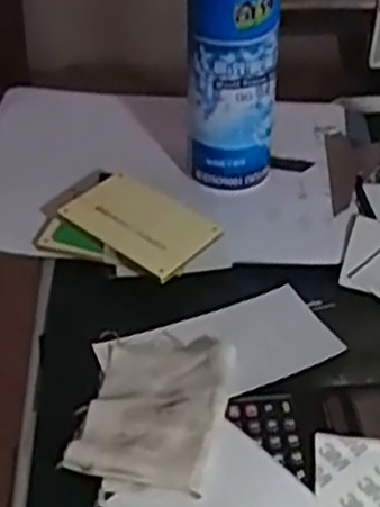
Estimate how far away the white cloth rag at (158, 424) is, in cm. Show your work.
Edge pixels: (165, 332), (113, 491)
Real size ~ 9.5 cm
Apparent size = sqrt((165 - 113)**2 + (491 - 332)**2) = 167 px
Focal length ~ 850 px
Distance from the camera = focal length * real size / apparent size = 850 * 9.5 / 167 = 48.4 cm
